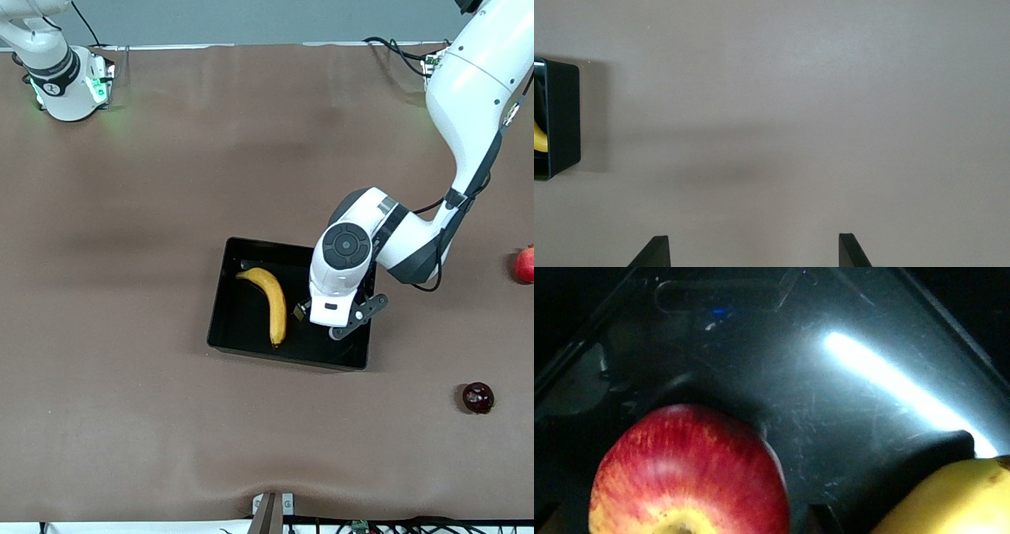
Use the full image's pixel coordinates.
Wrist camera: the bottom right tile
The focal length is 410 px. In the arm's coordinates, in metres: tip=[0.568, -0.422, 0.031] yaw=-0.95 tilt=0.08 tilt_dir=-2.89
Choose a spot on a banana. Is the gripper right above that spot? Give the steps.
Banana: pixel (963, 517)
Spot straight below the gripper: (686, 528)
Offset right in the picture ≈ 0.110 m
Offset up in the picture ≈ 0.004 m
Picture right, in the arm's axes = (cos(yaw), sin(yaw)) = (cos(-0.95), sin(-0.95)) = (0.582, -0.813)
Picture up, in the arm's axes = (-sin(yaw), cos(yaw)) = (0.813, 0.582)
Move = offset right · picture right + offset up · picture up = 0.110 · (0.582, -0.813) + 0.004 · (0.813, 0.582) = (0.067, -0.087) m
New position = tip + move = (0.568, -0.422) + (0.067, -0.087) = (0.635, -0.509) m
Length of the move = √(0.067² + (-0.087)²) = 0.110 m
Lined up (within 0.02 m)? 0.110 ≥ 0.02, so no
